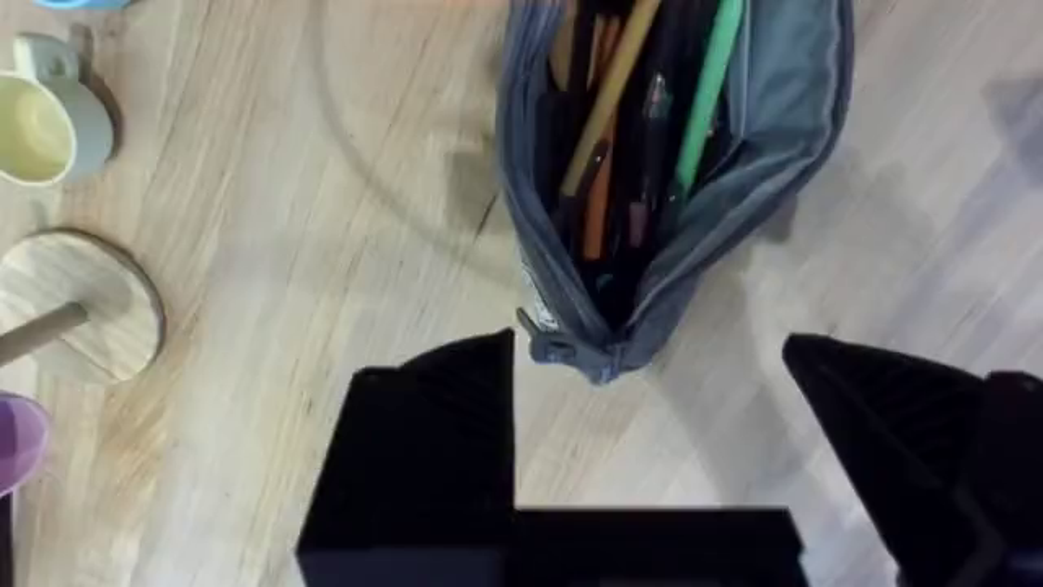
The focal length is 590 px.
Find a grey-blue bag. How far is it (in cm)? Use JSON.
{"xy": [685, 245], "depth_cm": 25.3}
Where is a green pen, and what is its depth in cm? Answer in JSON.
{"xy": [711, 82], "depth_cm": 25.3}
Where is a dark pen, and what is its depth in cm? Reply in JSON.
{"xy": [652, 139], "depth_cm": 27.1}
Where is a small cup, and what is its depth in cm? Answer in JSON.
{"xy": [41, 132], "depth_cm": 31.8}
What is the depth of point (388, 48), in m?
0.304
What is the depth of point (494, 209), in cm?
33.3
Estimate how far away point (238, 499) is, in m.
0.421
